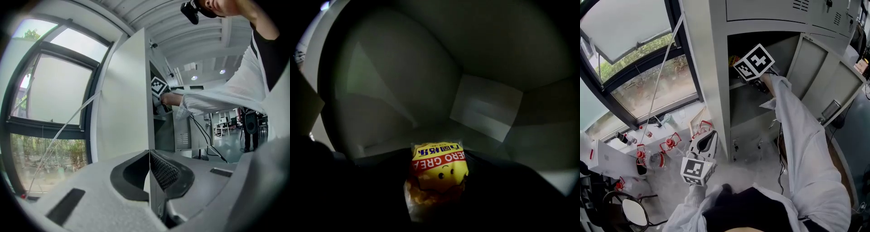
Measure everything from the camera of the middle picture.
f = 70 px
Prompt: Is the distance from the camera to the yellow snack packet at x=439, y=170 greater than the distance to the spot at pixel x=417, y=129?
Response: no

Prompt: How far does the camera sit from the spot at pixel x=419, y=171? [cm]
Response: Close to 6.4 centimetres.

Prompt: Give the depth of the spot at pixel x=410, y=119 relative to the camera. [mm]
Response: It's about 165 millimetres away.

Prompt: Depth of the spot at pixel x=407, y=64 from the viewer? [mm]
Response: Around 106 millimetres.

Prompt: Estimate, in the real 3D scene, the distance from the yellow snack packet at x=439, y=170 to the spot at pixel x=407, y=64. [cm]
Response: Estimated: 17.3 centimetres.

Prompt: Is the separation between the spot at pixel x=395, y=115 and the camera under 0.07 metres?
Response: no

